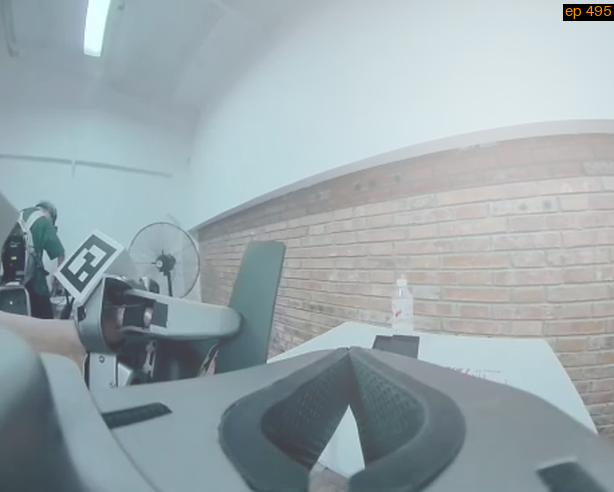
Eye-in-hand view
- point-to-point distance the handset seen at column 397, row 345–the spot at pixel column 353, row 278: 481 millimetres
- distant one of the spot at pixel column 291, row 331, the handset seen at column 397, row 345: the spot at pixel column 291, row 331
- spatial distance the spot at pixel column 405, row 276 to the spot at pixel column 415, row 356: 401 millimetres
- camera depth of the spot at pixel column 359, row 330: 795 millimetres
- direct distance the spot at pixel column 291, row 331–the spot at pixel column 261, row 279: 1137 millimetres
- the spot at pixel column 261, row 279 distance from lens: 212 millimetres
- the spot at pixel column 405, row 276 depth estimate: 728 millimetres
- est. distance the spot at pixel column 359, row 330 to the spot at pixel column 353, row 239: 407 millimetres
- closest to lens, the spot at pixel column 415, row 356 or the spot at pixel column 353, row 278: the spot at pixel column 415, row 356
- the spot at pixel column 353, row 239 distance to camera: 913 millimetres
